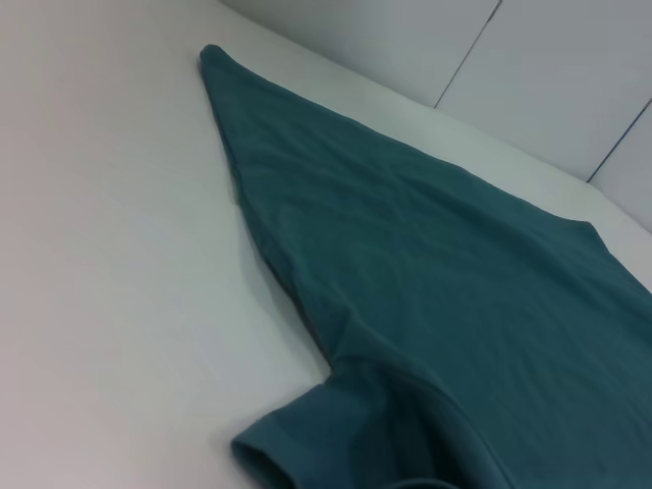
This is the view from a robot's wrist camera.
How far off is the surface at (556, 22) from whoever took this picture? The camera depth at the surface at (556, 22) is 97.9 cm.
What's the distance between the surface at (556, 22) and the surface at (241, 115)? Measured point to point, the surface at (556, 22) and the surface at (241, 115) are 69.2 cm apart.
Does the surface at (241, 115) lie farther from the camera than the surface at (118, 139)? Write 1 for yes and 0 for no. 1
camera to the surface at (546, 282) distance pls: The range from the camera to the surface at (546, 282) is 53.8 cm.
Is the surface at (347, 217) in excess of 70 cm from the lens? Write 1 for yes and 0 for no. 0
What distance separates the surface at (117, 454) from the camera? Measured from the camera, the surface at (117, 454) is 19.1 cm away.
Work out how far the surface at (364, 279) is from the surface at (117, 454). From the surface at (364, 279) to the surface at (117, 454) it is 20.2 cm.
